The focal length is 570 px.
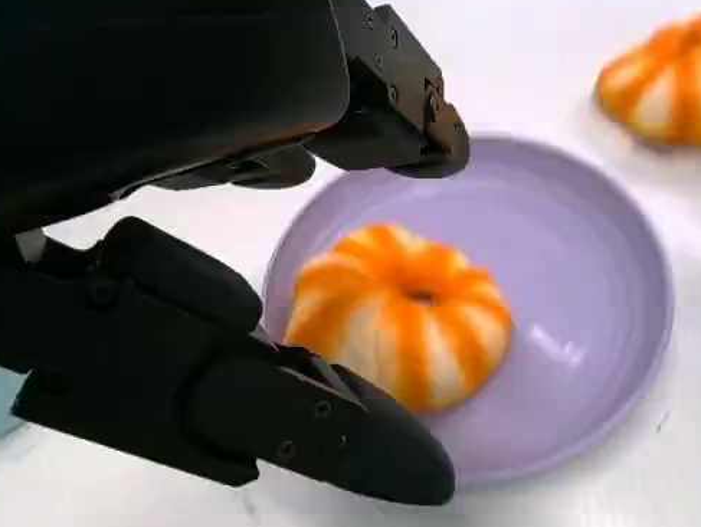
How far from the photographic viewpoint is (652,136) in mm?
321

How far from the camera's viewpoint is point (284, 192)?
378 millimetres

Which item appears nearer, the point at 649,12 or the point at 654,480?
the point at 654,480

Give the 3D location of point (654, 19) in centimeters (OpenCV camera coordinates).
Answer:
(21.2, -17.1, 38.9)

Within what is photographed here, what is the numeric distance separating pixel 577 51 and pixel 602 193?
14.8cm

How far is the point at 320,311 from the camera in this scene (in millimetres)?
260

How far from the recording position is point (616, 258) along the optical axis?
11.17 inches

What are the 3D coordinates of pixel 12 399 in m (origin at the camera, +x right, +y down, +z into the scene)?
(-0.184, 0.074, 0.308)

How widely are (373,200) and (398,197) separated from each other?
0.59 inches

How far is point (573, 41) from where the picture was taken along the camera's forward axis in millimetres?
396

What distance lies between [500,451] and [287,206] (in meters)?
0.203

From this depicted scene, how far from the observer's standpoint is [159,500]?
27.8cm

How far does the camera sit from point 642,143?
331mm

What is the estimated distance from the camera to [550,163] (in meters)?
0.314

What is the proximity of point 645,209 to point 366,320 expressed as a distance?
6.73 inches

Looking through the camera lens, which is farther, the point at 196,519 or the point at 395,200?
the point at 395,200

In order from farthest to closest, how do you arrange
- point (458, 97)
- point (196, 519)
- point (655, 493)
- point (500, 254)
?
point (458, 97), point (500, 254), point (196, 519), point (655, 493)

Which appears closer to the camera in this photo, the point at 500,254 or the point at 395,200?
the point at 500,254

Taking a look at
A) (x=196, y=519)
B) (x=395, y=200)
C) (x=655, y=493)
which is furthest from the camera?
(x=395, y=200)

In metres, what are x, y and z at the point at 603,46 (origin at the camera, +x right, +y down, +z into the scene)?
(0.174, -0.150, 0.386)

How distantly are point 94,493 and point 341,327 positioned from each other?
6.21 inches

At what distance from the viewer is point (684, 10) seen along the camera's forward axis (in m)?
0.386

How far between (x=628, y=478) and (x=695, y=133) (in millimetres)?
190
